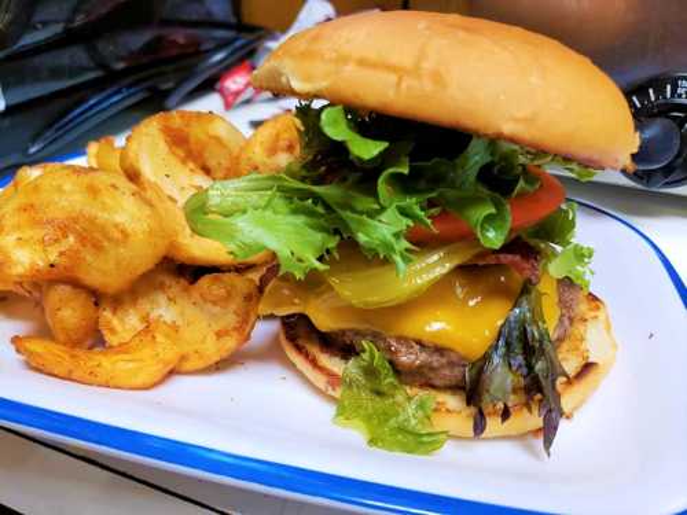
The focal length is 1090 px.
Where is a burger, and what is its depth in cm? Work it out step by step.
Position in the image: (433, 225)
Edge pixels: (400, 11), (466, 436)
Apparent size = sqrt((466 - 400)^2 + (436 - 11)^2) = 430 px
Physical size: about 12.8 cm
Depth = focal length * physical size / apparent size = 1090 * 12.8 / 430 = 32.4 cm
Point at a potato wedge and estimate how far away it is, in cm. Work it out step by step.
Position in the image: (106, 361)
Edge pixels: (15, 349), (179, 359)
Apparent size = sqrt((179 - 15)^2 + (359 - 349)^2) = 164 px
Physical size: about 5.0 cm
Depth = focal length * physical size / apparent size = 1090 * 5.0 / 164 = 33.2 cm
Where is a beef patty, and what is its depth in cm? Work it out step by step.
Position in the image: (423, 353)
Edge pixels: (286, 323), (569, 326)
Apparent size = sqrt((569 - 286)^2 + (326 - 323)^2) = 283 px
Physical size: about 8.6 cm
Depth = focal length * physical size / apparent size = 1090 * 8.6 / 283 = 33.1 cm
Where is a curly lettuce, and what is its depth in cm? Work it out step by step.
Position in the image: (373, 192)
Edge pixels: (186, 206), (570, 165)
Apparent size = sqrt((570 - 186)^2 + (206 - 165)^2) = 386 px
Physical size: about 11.6 cm
Depth = focal length * physical size / apparent size = 1090 * 11.6 / 386 = 32.8 cm
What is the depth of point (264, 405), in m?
0.338
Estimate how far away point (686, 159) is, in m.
0.429
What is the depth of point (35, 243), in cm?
32.8
